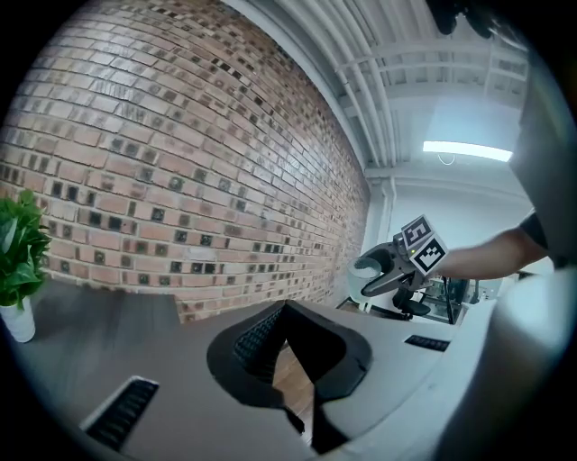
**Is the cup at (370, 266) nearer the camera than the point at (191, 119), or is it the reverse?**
the cup at (370, 266)

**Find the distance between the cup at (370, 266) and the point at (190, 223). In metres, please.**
about 0.582 metres

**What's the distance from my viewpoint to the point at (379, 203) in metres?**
about 2.462 metres

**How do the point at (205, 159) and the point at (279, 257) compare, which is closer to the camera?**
the point at (205, 159)

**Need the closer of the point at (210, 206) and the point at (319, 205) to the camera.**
the point at (210, 206)

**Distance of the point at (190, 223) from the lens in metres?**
about 0.444 metres

